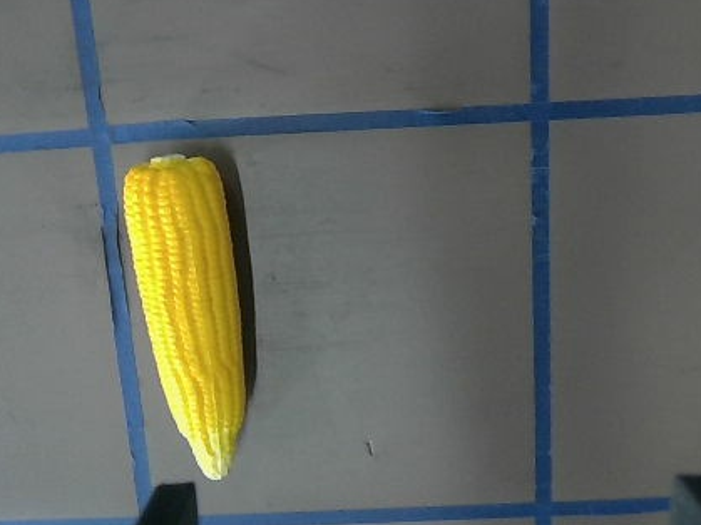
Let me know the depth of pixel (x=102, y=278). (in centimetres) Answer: 45cm
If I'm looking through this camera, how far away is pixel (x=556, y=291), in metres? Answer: 0.44m
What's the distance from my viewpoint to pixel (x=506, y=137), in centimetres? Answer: 41cm
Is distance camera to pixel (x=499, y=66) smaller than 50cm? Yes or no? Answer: yes
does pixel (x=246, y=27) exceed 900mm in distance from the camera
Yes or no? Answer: no
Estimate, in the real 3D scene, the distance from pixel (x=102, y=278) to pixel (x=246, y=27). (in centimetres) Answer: 16cm
